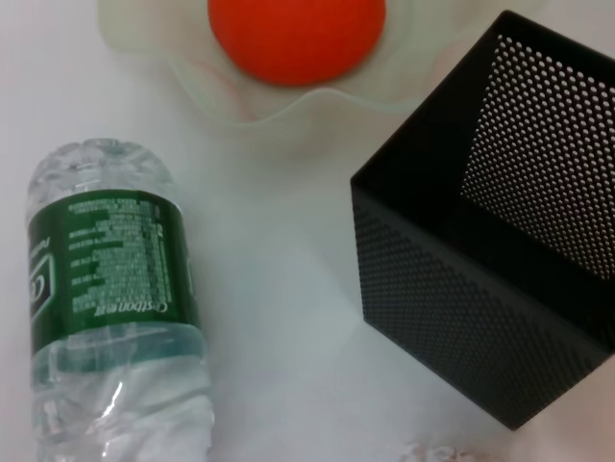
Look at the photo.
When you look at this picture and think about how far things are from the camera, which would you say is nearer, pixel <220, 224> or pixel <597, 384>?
Between pixel <220, 224> and pixel <597, 384>, the one more in the foreground is pixel <597, 384>.
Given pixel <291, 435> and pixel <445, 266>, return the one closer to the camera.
Of pixel <291, 435> and pixel <445, 266>, the lower depth value goes to pixel <445, 266>.
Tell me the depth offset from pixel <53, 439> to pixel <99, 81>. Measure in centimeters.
How much farther pixel <99, 81> is than pixel <53, 439> from the camera: 13.3 cm.
